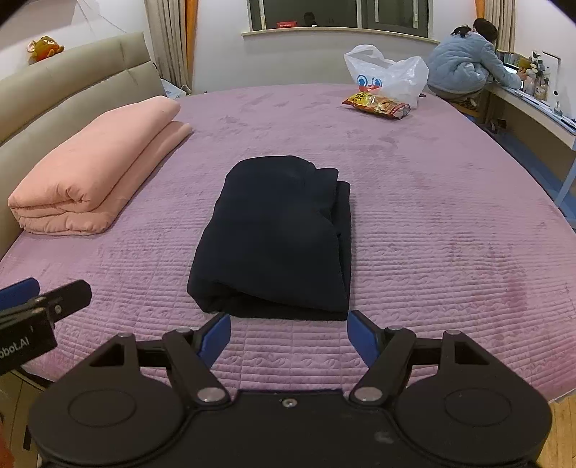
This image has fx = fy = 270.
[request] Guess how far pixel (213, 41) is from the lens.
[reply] 1.67 meters
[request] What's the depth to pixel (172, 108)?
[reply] 0.83 meters
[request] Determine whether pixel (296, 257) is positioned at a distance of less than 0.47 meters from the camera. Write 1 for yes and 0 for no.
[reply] 1
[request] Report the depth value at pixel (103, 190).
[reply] 0.54 meters
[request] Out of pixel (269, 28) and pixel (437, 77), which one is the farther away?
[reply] pixel (269, 28)
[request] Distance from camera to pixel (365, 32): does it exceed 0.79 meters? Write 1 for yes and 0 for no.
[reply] 1
